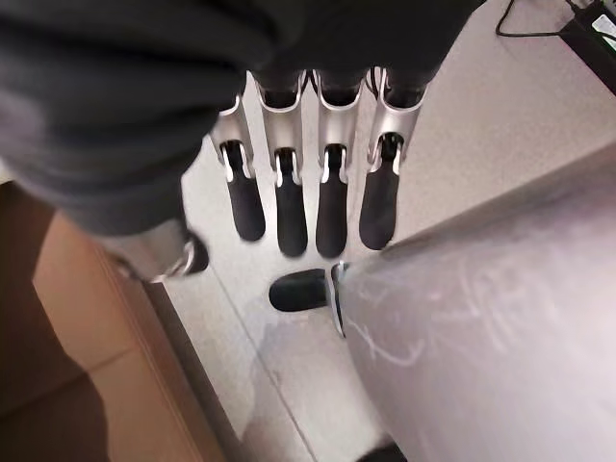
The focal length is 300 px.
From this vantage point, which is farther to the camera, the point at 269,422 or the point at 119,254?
the point at 269,422

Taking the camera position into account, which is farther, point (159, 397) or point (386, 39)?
point (159, 397)

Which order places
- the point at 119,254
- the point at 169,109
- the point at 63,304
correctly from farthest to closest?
the point at 63,304
the point at 119,254
the point at 169,109

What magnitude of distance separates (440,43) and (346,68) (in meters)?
0.022

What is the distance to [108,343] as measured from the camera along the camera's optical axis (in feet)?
1.562

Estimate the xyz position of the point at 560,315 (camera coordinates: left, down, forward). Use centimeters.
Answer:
(-10.8, 2.8, 12.3)

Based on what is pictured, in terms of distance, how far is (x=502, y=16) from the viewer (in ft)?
2.223

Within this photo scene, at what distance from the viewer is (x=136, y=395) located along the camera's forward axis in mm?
478

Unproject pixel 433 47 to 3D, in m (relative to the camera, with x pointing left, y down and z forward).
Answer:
(-0.032, -0.046, 0.071)

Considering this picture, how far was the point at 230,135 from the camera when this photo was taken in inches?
5.39

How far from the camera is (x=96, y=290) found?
1.585 ft

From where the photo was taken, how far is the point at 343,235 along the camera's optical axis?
0.158m

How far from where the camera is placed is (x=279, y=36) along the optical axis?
0.058 metres

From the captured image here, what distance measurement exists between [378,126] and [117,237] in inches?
3.98

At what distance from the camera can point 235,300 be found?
583 millimetres

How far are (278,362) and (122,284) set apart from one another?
30.7 cm

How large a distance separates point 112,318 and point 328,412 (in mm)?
410

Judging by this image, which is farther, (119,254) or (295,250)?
(295,250)

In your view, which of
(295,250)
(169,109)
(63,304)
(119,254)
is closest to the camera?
(169,109)

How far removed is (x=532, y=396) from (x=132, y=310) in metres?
0.523

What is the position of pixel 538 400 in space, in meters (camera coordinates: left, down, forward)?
(-0.099, 0.063, 0.123)

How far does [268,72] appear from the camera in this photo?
8.1 centimetres

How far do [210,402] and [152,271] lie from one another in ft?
1.702
